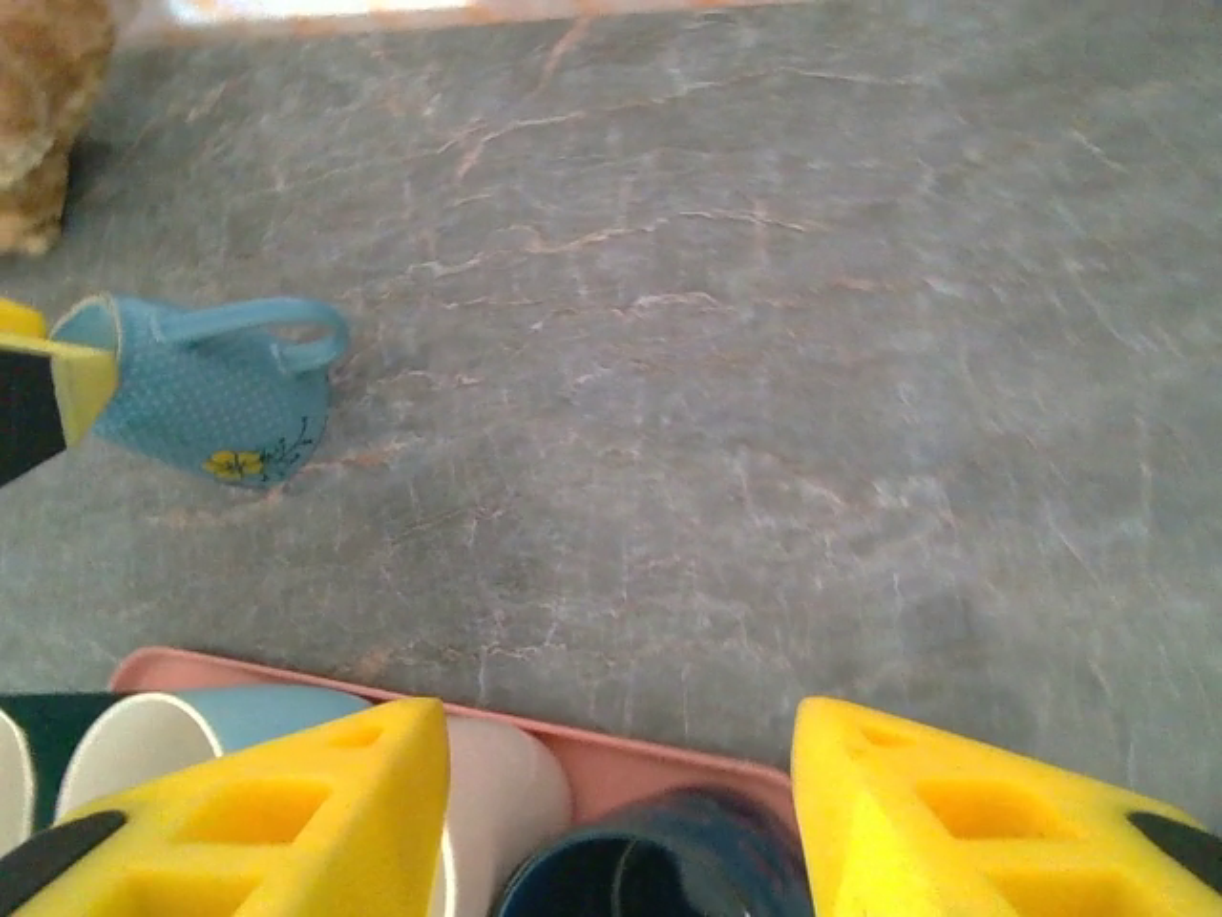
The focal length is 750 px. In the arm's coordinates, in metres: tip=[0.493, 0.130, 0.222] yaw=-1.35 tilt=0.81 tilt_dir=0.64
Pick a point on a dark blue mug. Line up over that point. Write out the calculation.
Dark blue mug: pixel (701, 851)
Spot straight below the gripper: (835, 685)
Offset right in the image ≈ -0.027 m
Offset up in the image ≈ -0.040 m
Image right, in the arm's axes = (cos(yaw), sin(yaw)) = (cos(-1.35), sin(-1.35)) = (0.219, -0.976)
Image up, in the arm's axes = (-sin(yaw), cos(yaw)) = (0.976, 0.219)
Move = offset right × image right + offset up × image up = -0.027 × (0.219, -0.976) + (-0.040) × (0.976, 0.219) = (-0.045, 0.018) m
Target = tip + move = (0.493, 0.130) + (-0.045, 0.018) = (0.448, 0.148) m
Distance to move = √((-0.045)² + 0.018²) = 0.048 m
Already lined up (within 0.02 m)? 0.048 ≥ 0.02, so no
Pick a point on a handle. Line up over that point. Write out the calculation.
Handle: pixel (281, 310)
Spot straight below the gripper: (835, 685)
Offset right in the image ≈ -0.225 m
Offset up in the image ≈ 0.162 m
Image right, in the arm's axes = (cos(yaw), sin(yaw)) = (cos(-1.35), sin(-1.35)) = (0.219, -0.976)
Image up, in the arm's axes = (-sin(yaw), cos(yaw)) = (0.976, 0.219)
Move = offset right × image right + offset up × image up = -0.225 × (0.219, -0.976) + 0.162 × (0.976, 0.219) = (0.109, 0.255) m
Target = tip + move = (0.493, 0.130) + (0.109, 0.255) = (0.602, 0.385) m
Distance to move = √(0.109² + 0.255²) = 0.277 m
Already lined up (within 0.02 m)? 0.277 ≥ 0.02, so no
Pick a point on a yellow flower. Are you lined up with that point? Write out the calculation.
Yellow flower: pixel (231, 467)
Spot straight below the gripper: (835, 685)
Offset right in the image ≈ -0.274 m
Offset up in the image ≈ 0.098 m
Image right, in the arm's axes = (cos(yaw), sin(yaw)) = (cos(-1.35), sin(-1.35)) = (0.219, -0.976)
Image up, in the arm's axes = (-sin(yaw), cos(yaw)) = (0.976, 0.219)
Move = offset right × image right + offset up × image up = -0.274 × (0.219, -0.976) + 0.098 × (0.976, 0.219) = (0.036, 0.289) m
Target = tip + move = (0.493, 0.130) + (0.036, 0.289) = (0.529, 0.419) m
Distance to move = √(0.036² + 0.289²) = 0.291 m
Lined up (within 0.02 m)? 0.291 ≥ 0.02, so no
